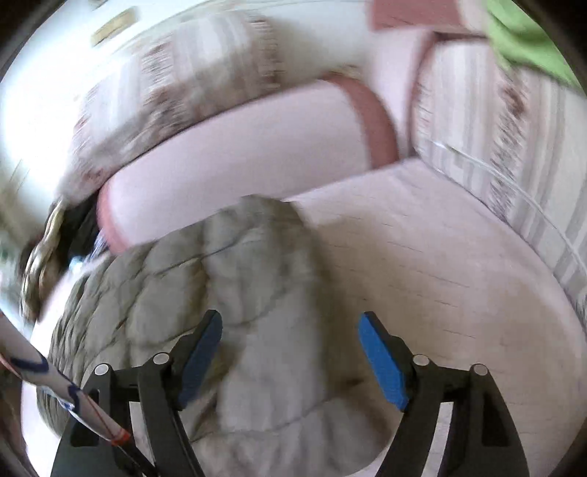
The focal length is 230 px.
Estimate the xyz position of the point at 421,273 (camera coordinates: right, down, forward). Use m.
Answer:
(0.174, 0.029, 0.264)

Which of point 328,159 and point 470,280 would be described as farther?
point 328,159

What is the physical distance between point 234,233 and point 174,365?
0.196 meters

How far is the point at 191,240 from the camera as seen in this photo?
0.845ft

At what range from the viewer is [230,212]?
283 millimetres

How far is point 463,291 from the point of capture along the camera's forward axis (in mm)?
224

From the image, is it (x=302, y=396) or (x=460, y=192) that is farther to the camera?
(x=460, y=192)

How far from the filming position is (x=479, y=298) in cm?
20.9

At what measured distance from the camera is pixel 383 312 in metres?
0.243

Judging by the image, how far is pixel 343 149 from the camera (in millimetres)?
448

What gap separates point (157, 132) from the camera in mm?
401

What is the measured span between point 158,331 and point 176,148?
0.417 metres

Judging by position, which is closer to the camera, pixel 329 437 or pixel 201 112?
pixel 329 437

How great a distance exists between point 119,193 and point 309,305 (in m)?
0.540

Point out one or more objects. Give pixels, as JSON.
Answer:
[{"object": "green cloth", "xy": [521, 40]}]

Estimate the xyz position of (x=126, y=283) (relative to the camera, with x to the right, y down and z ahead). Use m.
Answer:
(-0.208, 0.041, 0.228)

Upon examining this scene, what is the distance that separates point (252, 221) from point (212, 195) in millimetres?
245

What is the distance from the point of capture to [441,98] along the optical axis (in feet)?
1.018
